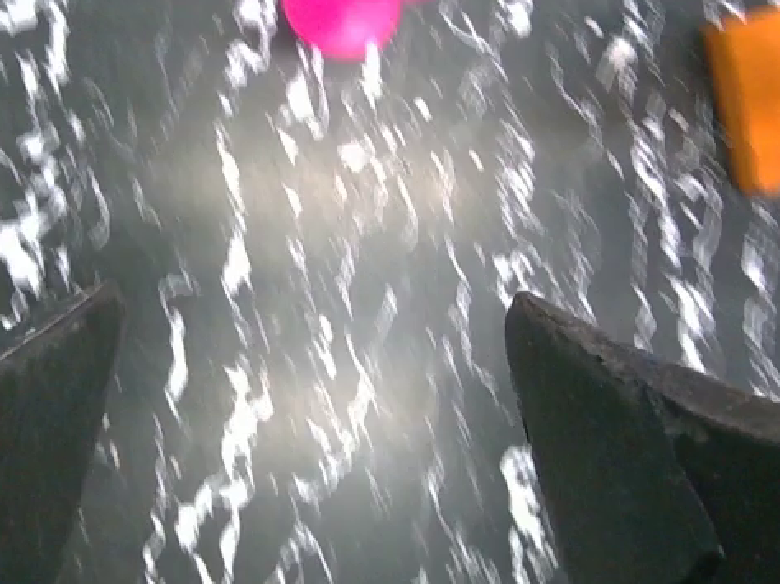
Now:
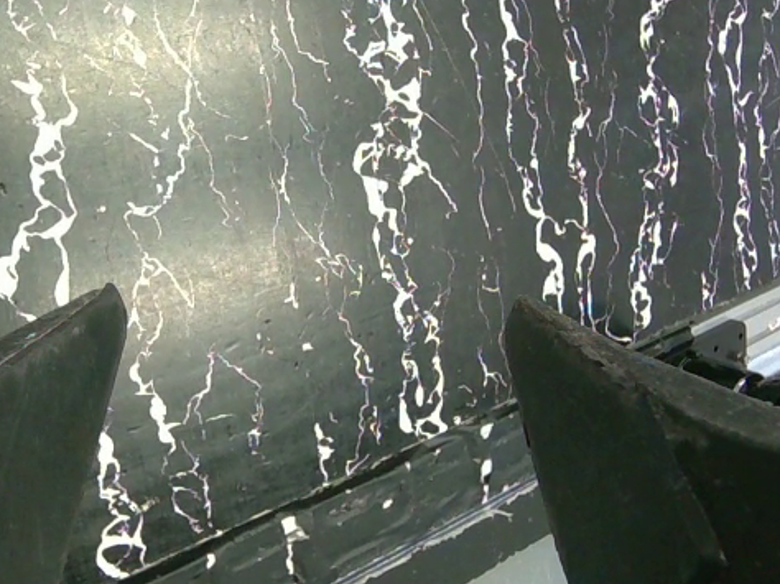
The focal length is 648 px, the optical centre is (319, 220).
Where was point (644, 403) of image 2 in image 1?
on the gripper
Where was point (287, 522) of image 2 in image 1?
out of view
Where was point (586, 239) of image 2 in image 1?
out of view
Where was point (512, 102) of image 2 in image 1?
hidden
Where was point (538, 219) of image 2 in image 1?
hidden
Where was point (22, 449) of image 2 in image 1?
on the gripper
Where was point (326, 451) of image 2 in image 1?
out of view
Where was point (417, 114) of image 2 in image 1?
hidden
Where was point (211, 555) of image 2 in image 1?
out of view
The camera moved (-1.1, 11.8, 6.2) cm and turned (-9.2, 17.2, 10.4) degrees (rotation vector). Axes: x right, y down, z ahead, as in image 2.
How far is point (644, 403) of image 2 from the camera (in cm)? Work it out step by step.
In image 1: it moves with the camera, so can't triangulate
Estimated depth ~ 8.4 cm
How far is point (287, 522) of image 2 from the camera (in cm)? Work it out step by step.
In image 1: out of view, so can't triangulate
Estimated depth ~ 41.2 cm
